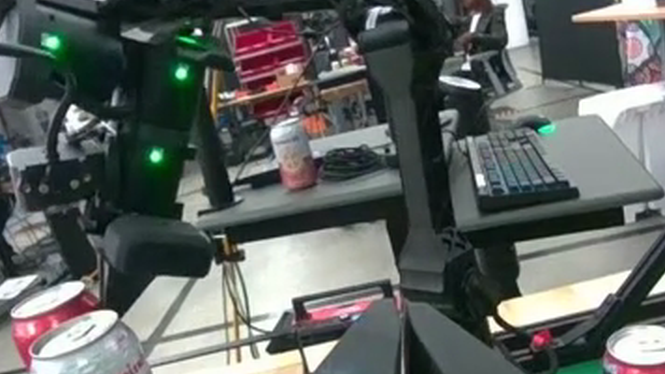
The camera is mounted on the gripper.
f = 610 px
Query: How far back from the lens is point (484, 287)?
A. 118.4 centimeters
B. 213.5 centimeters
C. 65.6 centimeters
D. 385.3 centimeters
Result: C
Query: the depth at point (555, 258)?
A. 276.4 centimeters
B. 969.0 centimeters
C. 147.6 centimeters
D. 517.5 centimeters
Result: A
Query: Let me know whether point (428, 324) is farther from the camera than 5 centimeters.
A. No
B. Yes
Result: B
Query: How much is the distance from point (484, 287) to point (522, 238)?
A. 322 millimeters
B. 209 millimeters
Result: A
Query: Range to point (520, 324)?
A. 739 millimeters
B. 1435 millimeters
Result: A
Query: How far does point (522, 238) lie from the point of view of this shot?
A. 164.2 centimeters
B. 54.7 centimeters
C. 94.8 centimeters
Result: C
